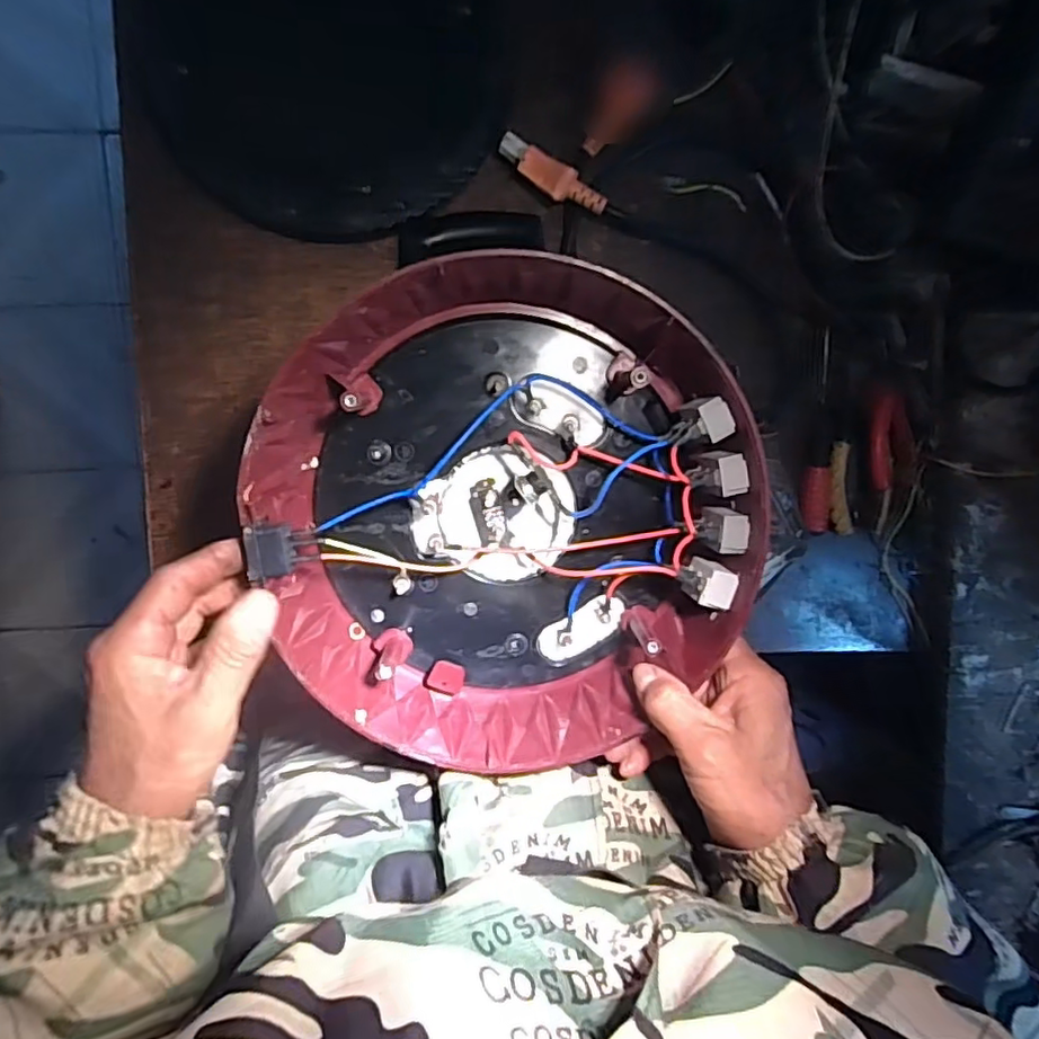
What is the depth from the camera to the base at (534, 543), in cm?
37.4
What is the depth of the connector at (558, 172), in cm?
49.7
